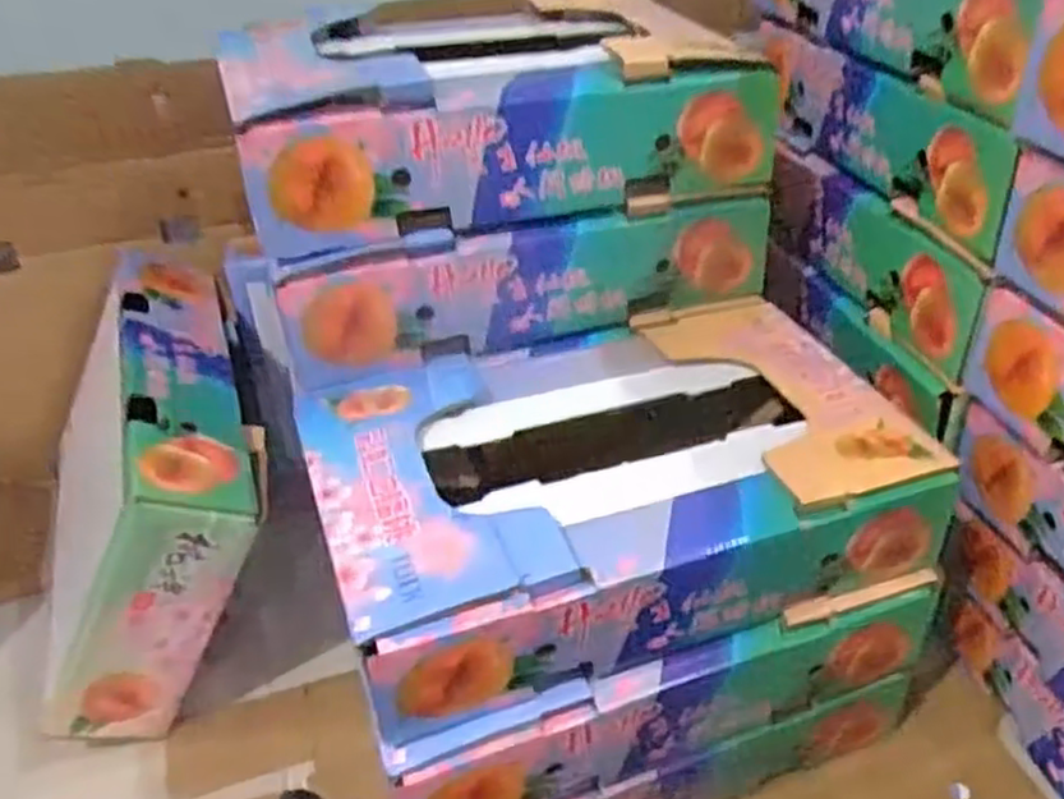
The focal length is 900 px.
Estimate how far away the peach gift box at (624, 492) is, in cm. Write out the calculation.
Edges: (353, 642), (952, 454)
Actual span ≈ 45.6 cm
Apparent span = √((952 − 353)² + (642 − 454)²) = 628 px
Distance from the camera = focal length × actual span ÷ apparent span = 900 × 45.6 ÷ 628 = 65.4 cm
